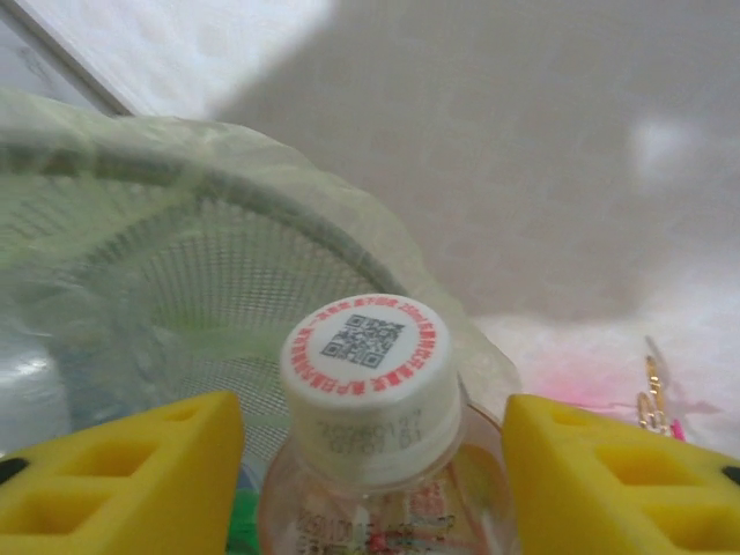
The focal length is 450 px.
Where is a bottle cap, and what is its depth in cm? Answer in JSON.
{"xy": [368, 375], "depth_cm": 8.3}
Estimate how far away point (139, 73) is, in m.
0.365
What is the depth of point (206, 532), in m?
0.077
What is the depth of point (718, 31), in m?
0.241
